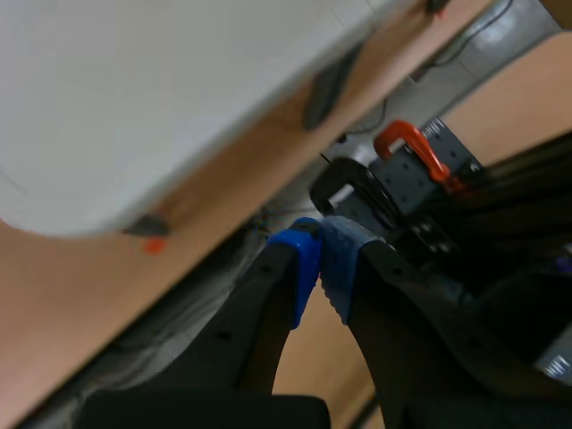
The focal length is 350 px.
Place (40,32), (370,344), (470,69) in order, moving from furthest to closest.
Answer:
1. (470,69)
2. (40,32)
3. (370,344)

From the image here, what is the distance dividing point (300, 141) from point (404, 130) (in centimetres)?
13.3

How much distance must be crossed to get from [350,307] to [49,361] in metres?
0.434

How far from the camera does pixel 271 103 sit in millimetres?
245

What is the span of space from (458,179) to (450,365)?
38.4 cm

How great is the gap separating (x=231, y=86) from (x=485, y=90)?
0.427 metres

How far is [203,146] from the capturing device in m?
0.231

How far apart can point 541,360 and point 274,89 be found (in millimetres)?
376

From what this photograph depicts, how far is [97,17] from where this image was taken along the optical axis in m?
0.223

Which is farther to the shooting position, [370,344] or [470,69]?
[470,69]

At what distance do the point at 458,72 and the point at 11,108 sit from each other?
1.050 m

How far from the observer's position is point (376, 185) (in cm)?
41.7

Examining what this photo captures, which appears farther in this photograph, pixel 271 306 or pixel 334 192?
pixel 334 192

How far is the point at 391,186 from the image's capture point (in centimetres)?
43.8

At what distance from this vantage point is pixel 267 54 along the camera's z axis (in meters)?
0.231

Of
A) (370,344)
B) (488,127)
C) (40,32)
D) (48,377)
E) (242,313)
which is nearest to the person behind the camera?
(242,313)

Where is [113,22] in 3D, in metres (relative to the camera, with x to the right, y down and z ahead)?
(-0.113, -0.128, 0.223)

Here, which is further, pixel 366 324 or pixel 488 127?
pixel 488 127

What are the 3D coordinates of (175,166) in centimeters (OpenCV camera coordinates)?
(-7.4, -3.6, 22.9)

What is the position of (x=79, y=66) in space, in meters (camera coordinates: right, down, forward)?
(-0.131, -0.097, 0.218)

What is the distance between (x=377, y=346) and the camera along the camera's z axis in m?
0.095

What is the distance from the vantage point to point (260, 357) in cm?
7.5

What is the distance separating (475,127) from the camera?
48.3cm
